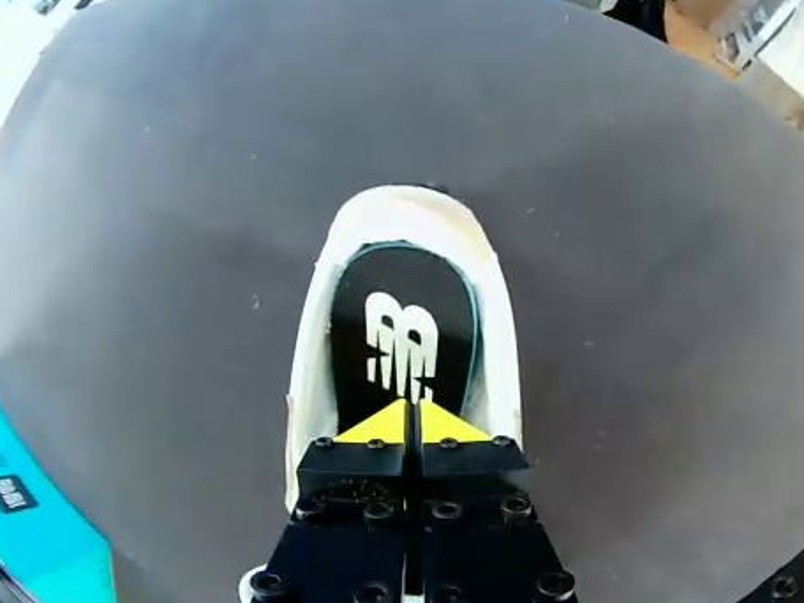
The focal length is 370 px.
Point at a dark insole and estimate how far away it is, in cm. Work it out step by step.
Pixel: (404, 311)
Edge pixels: (330, 341), (476, 324)
Size in pixels = sqrt((476 - 330)**2 + (341 - 324)**2) = 147 px
Actual size ~ 5.8 cm
Distance = focal length * actual size / size in pixels = 370 * 5.8 / 147 = 14.6 cm
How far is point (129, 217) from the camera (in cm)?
25.5
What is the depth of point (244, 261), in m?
0.238
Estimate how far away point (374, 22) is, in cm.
28.1
